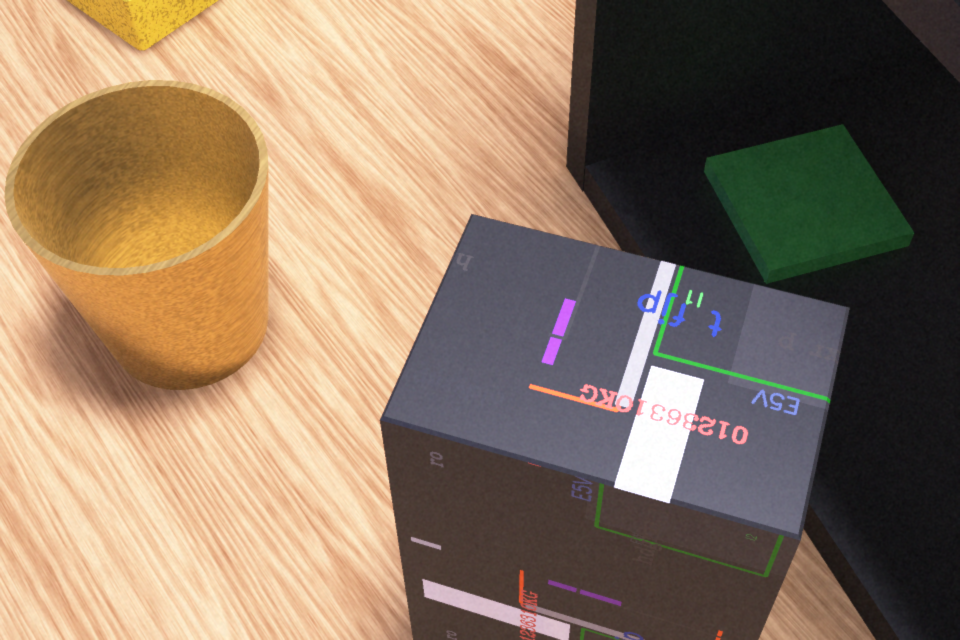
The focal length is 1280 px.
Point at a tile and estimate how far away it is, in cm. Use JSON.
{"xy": [807, 203], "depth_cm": 51.1}
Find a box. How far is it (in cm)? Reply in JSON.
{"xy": [603, 444], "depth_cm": 27.5}
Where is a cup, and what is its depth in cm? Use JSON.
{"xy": [148, 208], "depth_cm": 50.1}
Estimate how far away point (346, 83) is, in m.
0.589
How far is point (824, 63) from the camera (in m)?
0.551
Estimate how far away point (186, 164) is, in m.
0.488
